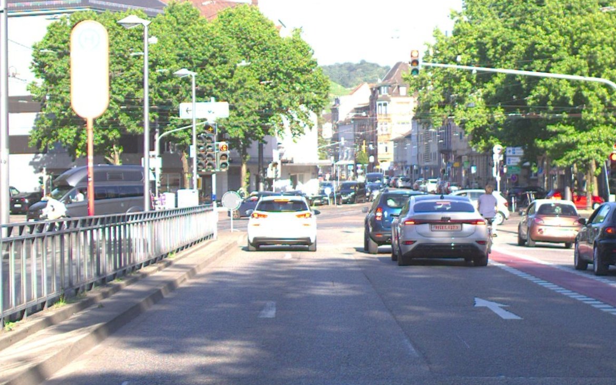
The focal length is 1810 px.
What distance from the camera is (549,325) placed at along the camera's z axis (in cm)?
2150

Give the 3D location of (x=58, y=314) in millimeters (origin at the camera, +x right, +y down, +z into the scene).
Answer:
(-2653, 1294, 19289)

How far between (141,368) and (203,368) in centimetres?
54

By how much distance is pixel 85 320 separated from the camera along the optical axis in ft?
66.1

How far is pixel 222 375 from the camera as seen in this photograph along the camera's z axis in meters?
15.3

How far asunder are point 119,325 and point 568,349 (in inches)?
186

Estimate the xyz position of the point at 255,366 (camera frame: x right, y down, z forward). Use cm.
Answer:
(-46, 153, 1602)

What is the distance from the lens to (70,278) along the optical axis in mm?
20415

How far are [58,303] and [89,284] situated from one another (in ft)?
9.62

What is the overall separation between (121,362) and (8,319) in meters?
1.10

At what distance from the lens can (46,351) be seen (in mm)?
16037

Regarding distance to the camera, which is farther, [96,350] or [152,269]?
[152,269]

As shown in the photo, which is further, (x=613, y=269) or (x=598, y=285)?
(x=613, y=269)

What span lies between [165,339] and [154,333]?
79 cm

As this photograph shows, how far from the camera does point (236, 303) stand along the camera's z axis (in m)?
25.5

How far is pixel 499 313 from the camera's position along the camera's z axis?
2364cm

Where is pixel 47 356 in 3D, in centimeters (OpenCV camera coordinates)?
(-222, 139, 1540)

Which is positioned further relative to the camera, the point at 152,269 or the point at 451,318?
the point at 152,269

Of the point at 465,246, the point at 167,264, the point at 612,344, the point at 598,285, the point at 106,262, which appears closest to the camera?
the point at 612,344

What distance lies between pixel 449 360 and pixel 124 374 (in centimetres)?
310

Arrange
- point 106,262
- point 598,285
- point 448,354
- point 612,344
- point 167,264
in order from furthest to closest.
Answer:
point 167,264
point 598,285
point 106,262
point 612,344
point 448,354

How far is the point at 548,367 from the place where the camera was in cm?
1612

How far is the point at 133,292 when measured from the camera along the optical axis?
25407 millimetres
